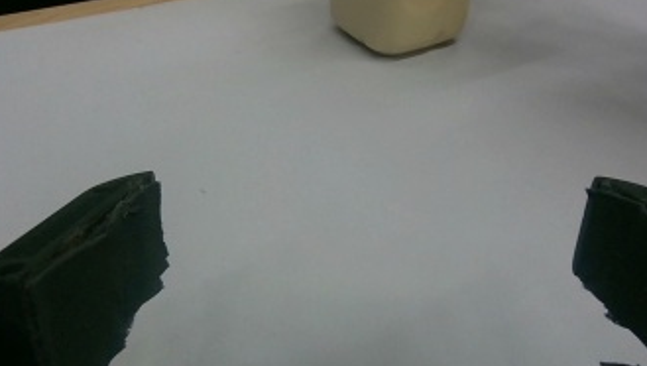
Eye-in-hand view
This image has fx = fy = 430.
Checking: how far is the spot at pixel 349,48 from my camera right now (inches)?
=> ~12.3in
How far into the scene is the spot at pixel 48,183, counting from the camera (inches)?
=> ~8.2in
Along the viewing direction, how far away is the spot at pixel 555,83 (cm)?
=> ~27.6cm
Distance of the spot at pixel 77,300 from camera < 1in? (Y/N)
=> N
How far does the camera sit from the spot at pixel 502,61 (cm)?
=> ~29.7cm
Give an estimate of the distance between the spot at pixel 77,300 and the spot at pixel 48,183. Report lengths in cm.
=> ~17.5cm
